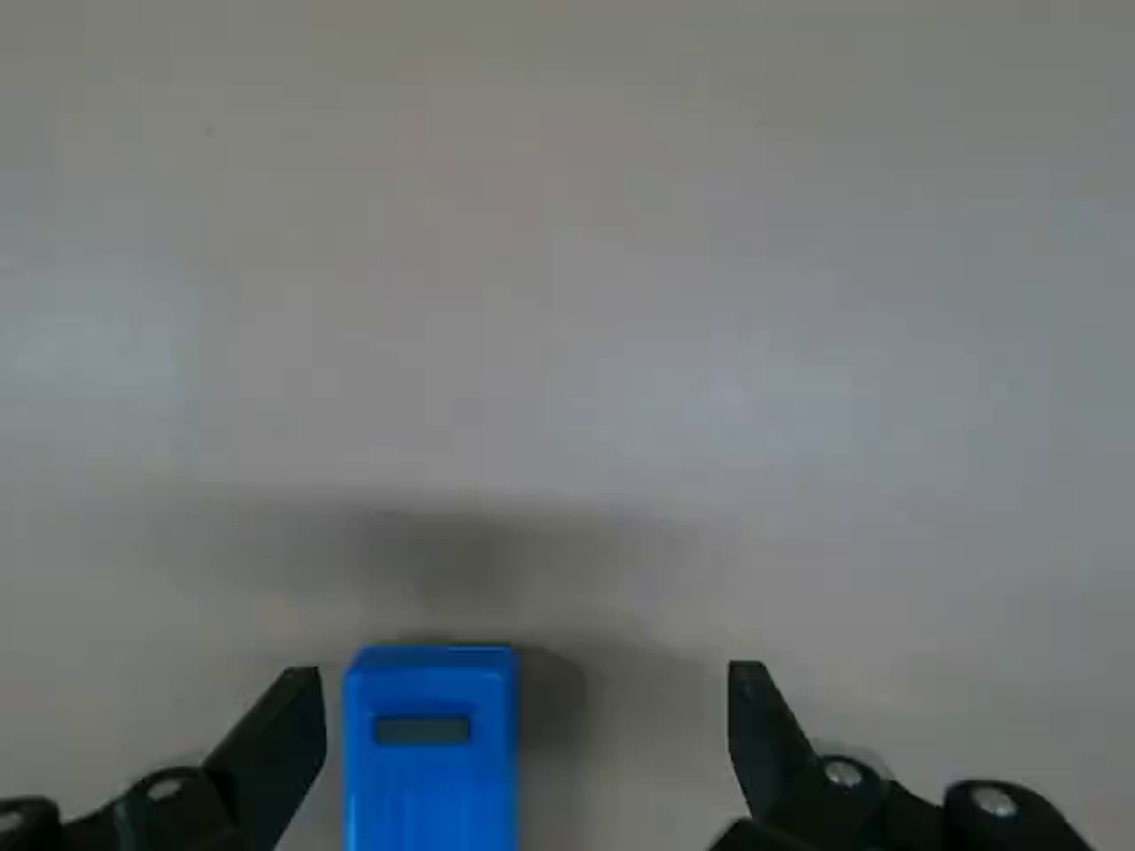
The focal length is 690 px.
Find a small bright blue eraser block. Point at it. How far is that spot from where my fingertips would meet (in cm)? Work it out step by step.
Where the fingertips would meet: at (532, 669), depth ≈ 15.6 cm
Small bright blue eraser block: at (428, 710), depth ≈ 21.0 cm
Ahead = object depth − fingertip depth = 21.0 − 15.6 = 5.4 cm
Right of the fingertips ≈ -3.5 cm
Down from the fingertips ≈ 3.2 cm
Straight-line distance = √(ahead² + right² + down²) = √(5.4² + (-3.5)² + 3.2²) = 7.2 cm
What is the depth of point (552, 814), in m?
0.240
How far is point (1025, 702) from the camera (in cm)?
23.3
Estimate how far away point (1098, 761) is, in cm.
23.0
